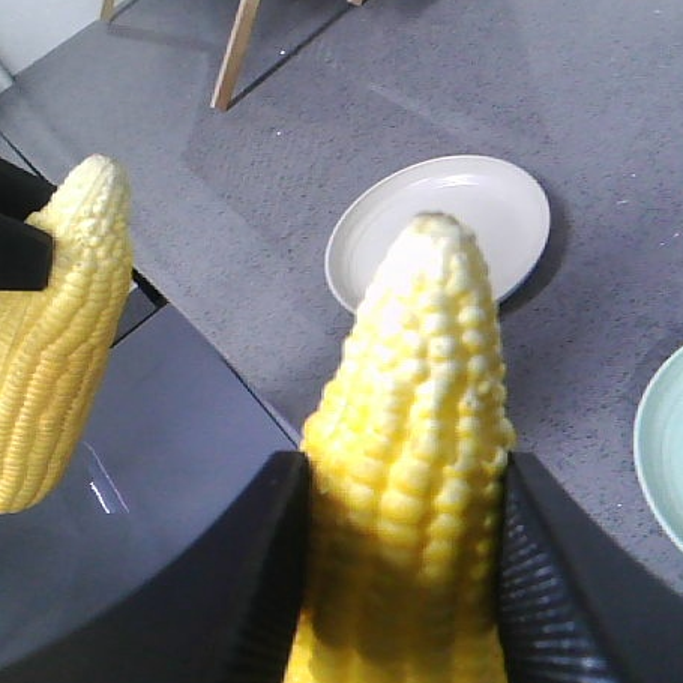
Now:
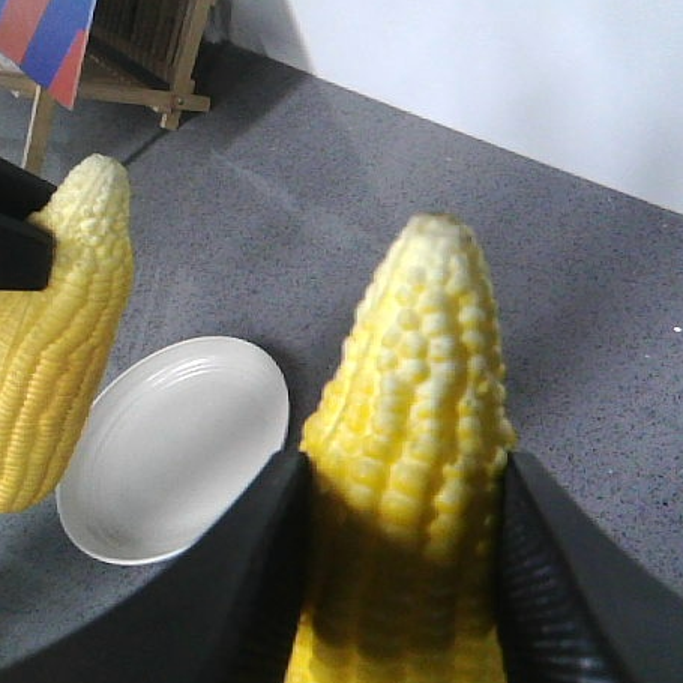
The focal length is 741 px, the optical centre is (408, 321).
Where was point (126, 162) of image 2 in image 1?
[323, 31]
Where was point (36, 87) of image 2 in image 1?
out of view
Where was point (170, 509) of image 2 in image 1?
hidden
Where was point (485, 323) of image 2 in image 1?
moved
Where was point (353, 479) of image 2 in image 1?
moved
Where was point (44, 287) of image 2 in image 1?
moved
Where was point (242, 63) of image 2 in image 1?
out of view
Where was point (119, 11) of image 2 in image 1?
out of view
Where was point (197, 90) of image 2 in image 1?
out of view
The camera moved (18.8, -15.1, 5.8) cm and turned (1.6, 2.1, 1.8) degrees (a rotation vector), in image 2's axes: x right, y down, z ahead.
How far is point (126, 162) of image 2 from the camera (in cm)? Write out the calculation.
Same point in image 1: (323, 31)
Lens distortion: small
With the camera's turn undone = (323, 31) rotated by (-1.6, -2.1, -1.8) degrees = (288, 56)
Disparity in x = 288 - 126 = 162 px
Pixels from centre = 288 - 408 = -120 px
Depth = (focal length * move right - pixels from centre * move ahead) / disparity = (741 * 18.8 - (-120) * 5.8) / 162 = (13930.8 - (-696)) / 162 = 14626.8 / 162 = 90.3 cm
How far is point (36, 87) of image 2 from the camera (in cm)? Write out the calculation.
Same point in image 1: out of view, so can't triangulate
Depth by eye: about 76.8 cm
